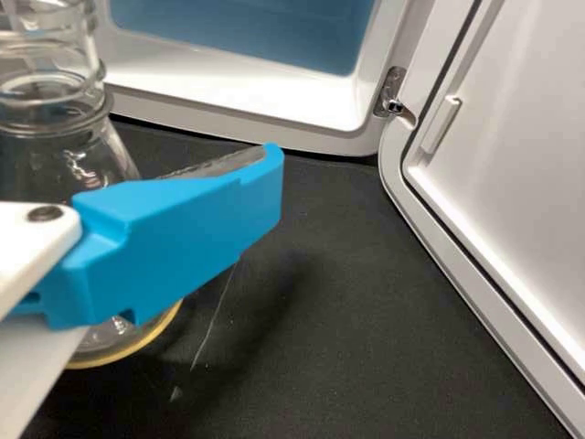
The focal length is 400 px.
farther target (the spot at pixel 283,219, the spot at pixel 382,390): the spot at pixel 283,219
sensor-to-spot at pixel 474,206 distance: 21.5 centimeters
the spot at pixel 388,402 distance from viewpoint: 17.6 centimeters
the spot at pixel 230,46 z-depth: 34.1 centimeters
